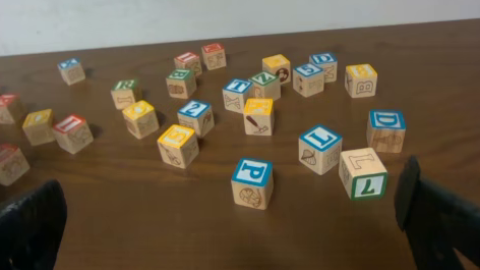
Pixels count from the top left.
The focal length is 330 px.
> Left or right: which direction should I push the yellow block at (142,107) to close its gap with the photo's centre line?
right
> If a curtain were drawn across the photo starting from the left edge, would the yellow block at (142,107) be hidden before the centre is?
yes
